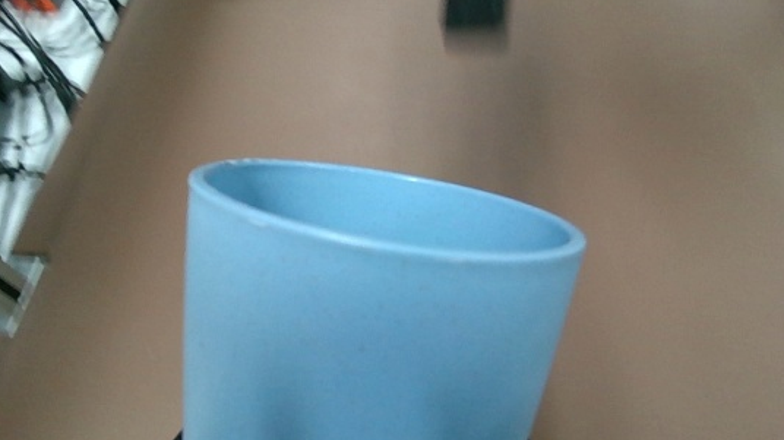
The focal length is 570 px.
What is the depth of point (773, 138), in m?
0.578
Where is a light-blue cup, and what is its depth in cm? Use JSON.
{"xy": [376, 313], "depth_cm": 8.4}
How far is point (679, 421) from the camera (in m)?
0.437
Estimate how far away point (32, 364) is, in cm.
47.1
